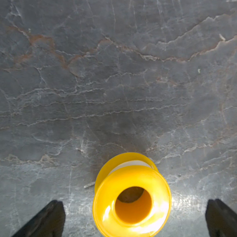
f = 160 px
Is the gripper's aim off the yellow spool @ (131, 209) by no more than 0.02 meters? Nope
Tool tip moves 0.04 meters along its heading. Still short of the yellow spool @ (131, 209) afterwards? Nope
